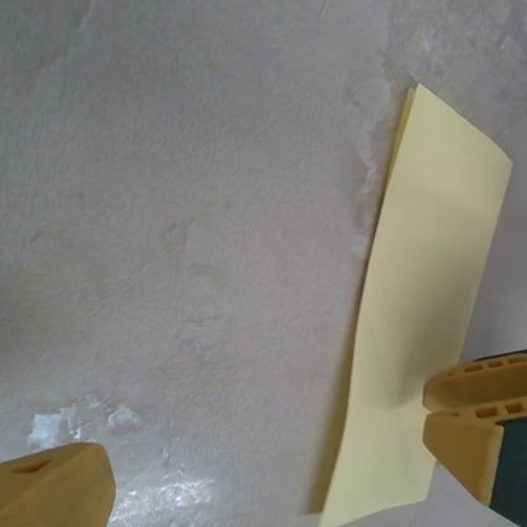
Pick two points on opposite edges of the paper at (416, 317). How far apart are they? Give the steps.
True size ≈ 20.6 cm
Edges: (374, 512), (461, 117)
Apparent size = √((461 − 374)² + (512 − 117)²) = 404 px
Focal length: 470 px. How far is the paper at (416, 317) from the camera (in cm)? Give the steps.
Distance = focal length × true size ÷ apparent size = 470 × 20.6 ÷ 404 = 24.0 cm
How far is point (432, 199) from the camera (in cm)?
23.3
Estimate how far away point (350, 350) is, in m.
0.20
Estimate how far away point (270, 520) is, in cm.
18.4
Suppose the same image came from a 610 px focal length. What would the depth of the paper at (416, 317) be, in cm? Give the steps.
Distance = focal length × true size ÷ apparent size = 610 × 20.6 ÷ 404 = 31.1 cm
